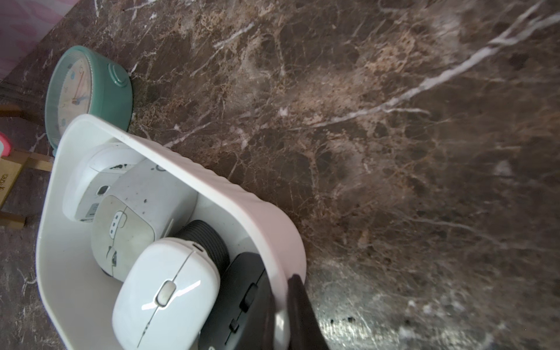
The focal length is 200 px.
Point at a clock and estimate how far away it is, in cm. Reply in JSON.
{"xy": [90, 86], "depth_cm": 21.7}
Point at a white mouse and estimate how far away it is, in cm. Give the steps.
Pixel: (166, 299)
Opposite edges: (125, 279), (205, 319)
Span in pixels = sqrt((205 - 125)**2 + (319 - 279)**2) = 89 px
Actual span ~ 5.8 cm
Distance from the camera = focal length * actual span / span in pixels = 200 * 5.8 / 89 = 13.0 cm
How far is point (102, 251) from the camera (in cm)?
14.9
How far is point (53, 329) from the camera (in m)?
0.30
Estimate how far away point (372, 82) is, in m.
0.14
